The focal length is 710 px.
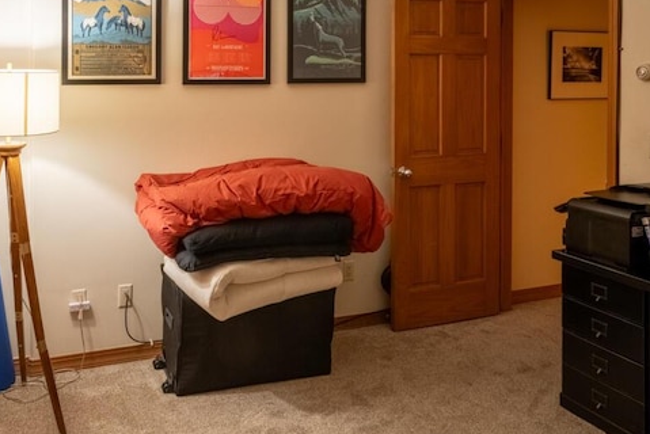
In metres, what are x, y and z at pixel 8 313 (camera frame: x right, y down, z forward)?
(-1.52, 0.47, 3.42)

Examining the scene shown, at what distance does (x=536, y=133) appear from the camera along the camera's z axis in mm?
4632

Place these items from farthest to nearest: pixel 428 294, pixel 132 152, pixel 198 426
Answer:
1. pixel 428 294
2. pixel 132 152
3. pixel 198 426

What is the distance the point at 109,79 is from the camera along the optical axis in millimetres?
3437

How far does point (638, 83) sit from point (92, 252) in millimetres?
2734

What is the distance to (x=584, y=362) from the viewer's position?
300 centimetres

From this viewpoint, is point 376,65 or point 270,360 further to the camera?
point 376,65

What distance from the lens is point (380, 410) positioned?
311 cm

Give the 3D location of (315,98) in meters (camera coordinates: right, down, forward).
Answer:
(-0.05, -0.66, 3.93)

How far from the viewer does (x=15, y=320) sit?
3339 millimetres

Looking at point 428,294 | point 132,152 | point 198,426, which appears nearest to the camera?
point 198,426

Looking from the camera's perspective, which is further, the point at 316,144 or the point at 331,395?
the point at 316,144

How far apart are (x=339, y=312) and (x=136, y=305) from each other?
117 centimetres

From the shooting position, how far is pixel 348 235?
3140mm

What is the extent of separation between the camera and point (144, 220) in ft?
10.2

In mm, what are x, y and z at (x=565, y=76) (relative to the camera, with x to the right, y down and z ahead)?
(1569, -918, 4645)

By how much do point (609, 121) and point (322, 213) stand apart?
59.0 inches

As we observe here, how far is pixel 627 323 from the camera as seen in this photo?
109 inches

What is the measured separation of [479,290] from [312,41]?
5.88 feet

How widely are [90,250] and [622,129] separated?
2647mm

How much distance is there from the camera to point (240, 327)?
3251mm

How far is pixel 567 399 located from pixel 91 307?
228 centimetres

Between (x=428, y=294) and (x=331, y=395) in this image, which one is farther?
(x=428, y=294)
